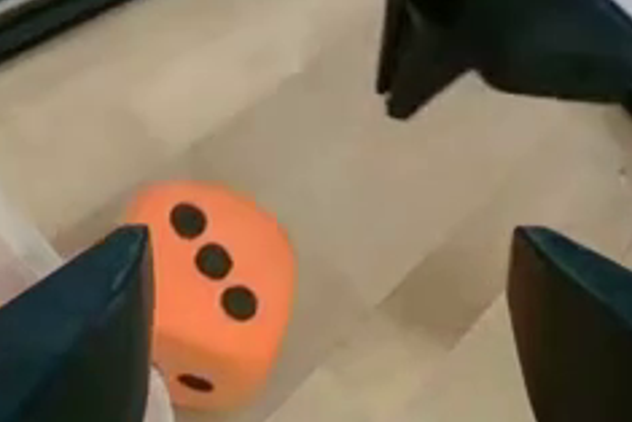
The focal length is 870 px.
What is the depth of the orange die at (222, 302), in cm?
39.0
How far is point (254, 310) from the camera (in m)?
0.38
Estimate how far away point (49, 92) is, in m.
0.49
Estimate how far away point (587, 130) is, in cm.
65.6
